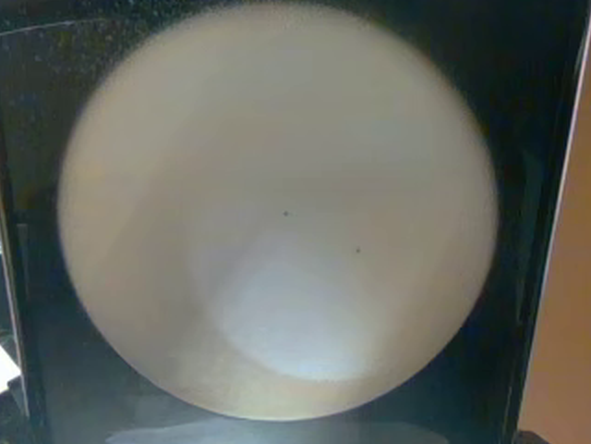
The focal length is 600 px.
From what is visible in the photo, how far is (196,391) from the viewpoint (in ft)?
0.27

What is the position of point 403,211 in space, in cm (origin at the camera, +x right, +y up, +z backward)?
(1.4, 0.1, -7.7)

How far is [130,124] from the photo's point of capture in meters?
0.07

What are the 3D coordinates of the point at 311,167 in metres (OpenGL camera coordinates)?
(0.002, 0.007, -0.075)

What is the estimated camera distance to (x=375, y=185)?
7.6 centimetres

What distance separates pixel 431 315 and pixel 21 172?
0.06 meters

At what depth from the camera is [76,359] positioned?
83 mm

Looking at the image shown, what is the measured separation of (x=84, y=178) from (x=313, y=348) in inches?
1.46

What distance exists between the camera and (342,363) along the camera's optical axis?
3.24 inches

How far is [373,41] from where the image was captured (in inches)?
2.83

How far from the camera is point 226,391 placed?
83 mm

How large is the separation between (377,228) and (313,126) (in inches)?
0.60

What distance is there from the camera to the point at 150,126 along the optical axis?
73mm

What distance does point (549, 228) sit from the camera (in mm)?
80

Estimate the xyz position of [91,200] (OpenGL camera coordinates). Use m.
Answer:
(-0.026, 0.003, -0.075)

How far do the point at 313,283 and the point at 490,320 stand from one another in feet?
0.08

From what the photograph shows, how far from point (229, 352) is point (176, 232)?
0.02 metres
